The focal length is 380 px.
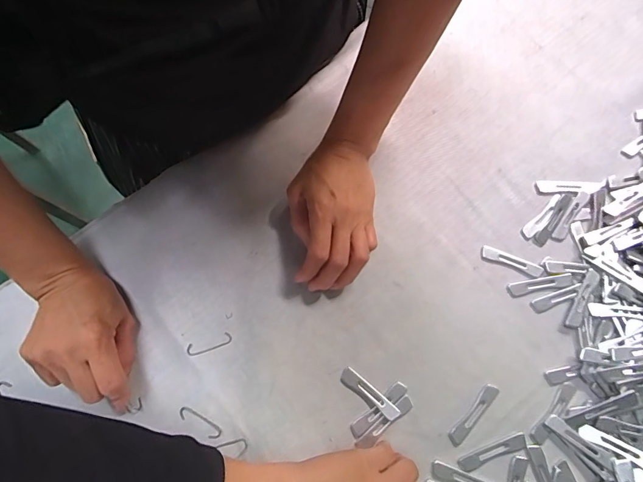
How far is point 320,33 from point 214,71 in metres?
0.111

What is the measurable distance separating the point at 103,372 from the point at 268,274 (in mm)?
154

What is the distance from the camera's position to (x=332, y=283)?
33.6cm

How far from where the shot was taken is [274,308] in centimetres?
35.0

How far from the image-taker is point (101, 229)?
373 mm

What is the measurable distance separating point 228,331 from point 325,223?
13.5cm

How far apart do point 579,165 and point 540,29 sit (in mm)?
171

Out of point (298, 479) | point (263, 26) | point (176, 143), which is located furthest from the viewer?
point (176, 143)

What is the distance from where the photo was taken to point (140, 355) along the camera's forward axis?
34.3 cm

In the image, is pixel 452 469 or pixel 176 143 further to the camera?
pixel 176 143

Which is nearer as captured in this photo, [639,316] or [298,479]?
[298,479]

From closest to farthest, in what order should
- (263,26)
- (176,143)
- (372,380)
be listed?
(263,26) → (372,380) → (176,143)

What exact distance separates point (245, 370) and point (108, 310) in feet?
0.411

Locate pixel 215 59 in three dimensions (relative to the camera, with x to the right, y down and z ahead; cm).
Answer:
(-8.5, -14.7, 30.6)

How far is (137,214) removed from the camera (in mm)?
376

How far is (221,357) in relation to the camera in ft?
1.116

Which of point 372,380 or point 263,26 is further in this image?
point 372,380

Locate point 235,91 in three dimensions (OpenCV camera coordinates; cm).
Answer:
(-8.0, -13.9, 35.2)

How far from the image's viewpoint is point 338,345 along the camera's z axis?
0.338 m

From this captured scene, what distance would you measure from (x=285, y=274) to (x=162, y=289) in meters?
0.118

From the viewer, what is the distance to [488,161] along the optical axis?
39.3cm

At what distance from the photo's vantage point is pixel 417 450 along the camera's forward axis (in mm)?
315

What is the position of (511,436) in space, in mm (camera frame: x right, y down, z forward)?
(160, 164, 318)
